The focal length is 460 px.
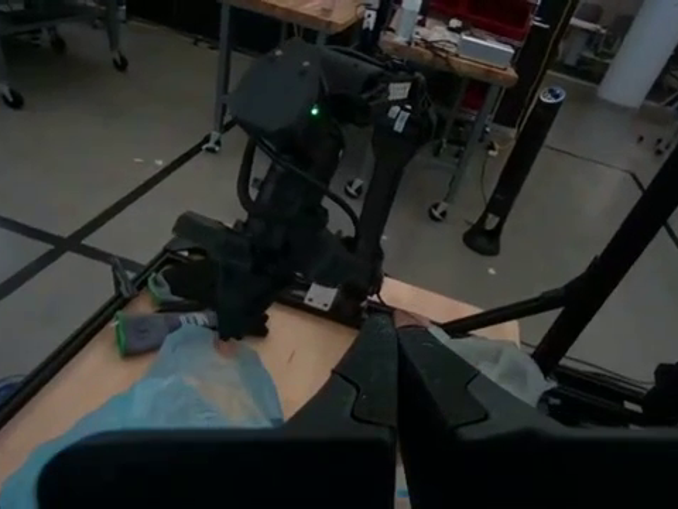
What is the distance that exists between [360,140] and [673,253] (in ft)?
8.619

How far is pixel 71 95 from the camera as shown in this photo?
342.6cm

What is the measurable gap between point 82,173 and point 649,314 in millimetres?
3523

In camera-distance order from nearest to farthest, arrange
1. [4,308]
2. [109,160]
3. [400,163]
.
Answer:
[400,163]
[4,308]
[109,160]

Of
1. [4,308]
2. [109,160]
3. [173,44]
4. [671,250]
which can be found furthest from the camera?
[173,44]

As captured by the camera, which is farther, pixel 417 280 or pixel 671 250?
pixel 671 250

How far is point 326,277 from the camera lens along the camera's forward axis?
46.8 centimetres

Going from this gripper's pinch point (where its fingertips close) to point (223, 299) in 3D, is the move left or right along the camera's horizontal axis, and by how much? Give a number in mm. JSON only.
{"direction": "left", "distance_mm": 125}

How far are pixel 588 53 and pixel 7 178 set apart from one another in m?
6.836

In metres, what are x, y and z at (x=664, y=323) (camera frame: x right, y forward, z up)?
(2.005, 2.716, -0.422)

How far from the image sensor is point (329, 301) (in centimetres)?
89.4

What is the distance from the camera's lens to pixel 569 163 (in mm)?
4432

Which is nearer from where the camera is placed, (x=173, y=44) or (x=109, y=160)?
(x=109, y=160)

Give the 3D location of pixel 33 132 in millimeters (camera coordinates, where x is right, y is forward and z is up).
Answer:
(-1920, 2917, 767)

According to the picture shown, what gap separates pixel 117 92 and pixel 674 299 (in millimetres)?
4334

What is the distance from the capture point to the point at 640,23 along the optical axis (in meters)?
5.581

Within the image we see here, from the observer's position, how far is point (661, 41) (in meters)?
5.502

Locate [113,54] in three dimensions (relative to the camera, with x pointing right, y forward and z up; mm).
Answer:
(-1929, 3966, 1713)

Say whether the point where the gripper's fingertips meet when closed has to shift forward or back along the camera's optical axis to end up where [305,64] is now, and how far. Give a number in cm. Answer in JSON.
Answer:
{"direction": "forward", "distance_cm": 26.1}

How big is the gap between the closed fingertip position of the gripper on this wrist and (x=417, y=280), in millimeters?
2375

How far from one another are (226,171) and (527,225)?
6.935 feet

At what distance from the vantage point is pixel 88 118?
322.0 cm

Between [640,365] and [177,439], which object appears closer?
[177,439]

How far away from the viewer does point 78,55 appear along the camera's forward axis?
4030 millimetres

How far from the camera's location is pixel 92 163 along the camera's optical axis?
2791 millimetres

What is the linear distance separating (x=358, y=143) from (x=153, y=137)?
4.976 feet

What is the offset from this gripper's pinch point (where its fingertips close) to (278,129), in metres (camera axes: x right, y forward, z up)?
(-0.061, 0.253, 0.118)
